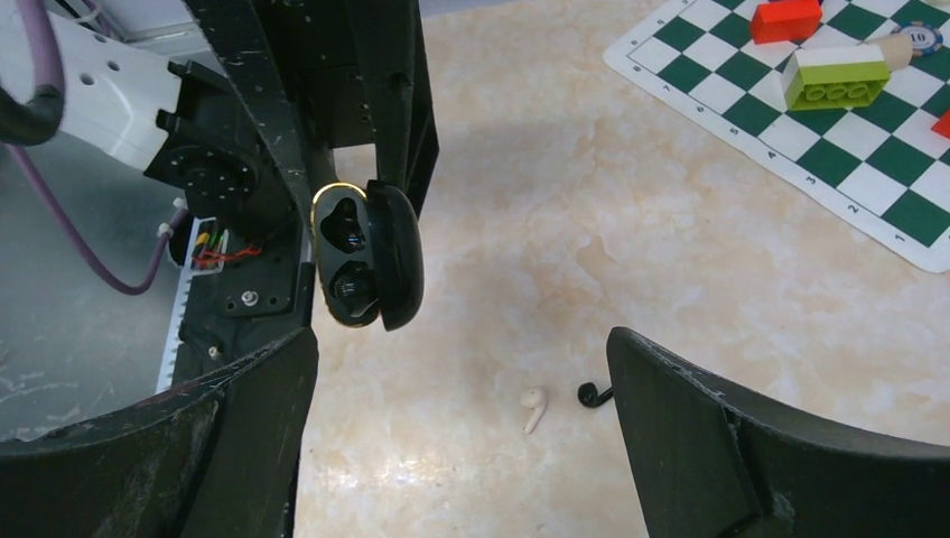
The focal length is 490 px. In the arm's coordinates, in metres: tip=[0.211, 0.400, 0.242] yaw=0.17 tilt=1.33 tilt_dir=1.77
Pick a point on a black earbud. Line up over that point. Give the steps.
Black earbud: pixel (592, 400)
Where the gripper would land: (506, 437)
Error right in the picture ≈ 0.062 m
Error up in the picture ≈ 0.023 m
Picture right, in the arm's axes = (cos(yaw), sin(yaw)) = (cos(0.17), sin(0.17)) = (0.986, 0.169)
Picture up, in the arm's axes = (-sin(yaw), cos(yaw)) = (-0.169, 0.986)
Move = error right * picture right + error up * picture up = 0.062 * (0.986, 0.169) + 0.023 * (-0.169, 0.986) = (0.057, 0.033) m
Target = tip + move = (0.211, 0.400) + (0.057, 0.033) = (0.268, 0.433) m
Distance to move = sqrt(0.057^2 + 0.033^2) = 0.066 m
Lined up to begin with (within 0.02 m)? 0.066 >= 0.02, so no
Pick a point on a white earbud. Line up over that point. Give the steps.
White earbud: pixel (532, 397)
Where the gripper would land: (506, 437)
Error right in the picture ≈ 0.020 m
Error up in the picture ≈ 0.027 m
Picture right, in the arm's axes = (cos(yaw), sin(yaw)) = (cos(0.17), sin(0.17)) = (0.986, 0.169)
Picture up, in the arm's axes = (-sin(yaw), cos(yaw)) = (-0.169, 0.986)
Move = error right * picture right + error up * picture up = 0.020 * (0.986, 0.169) + 0.027 * (-0.169, 0.986) = (0.015, 0.030) m
Target = tip + move = (0.211, 0.400) + (0.015, 0.030) = (0.226, 0.430) m
Distance to move = sqrt(0.015^2 + 0.030^2) = 0.034 m
Lined up to begin with (within 0.02 m)? 0.034 >= 0.02, so no
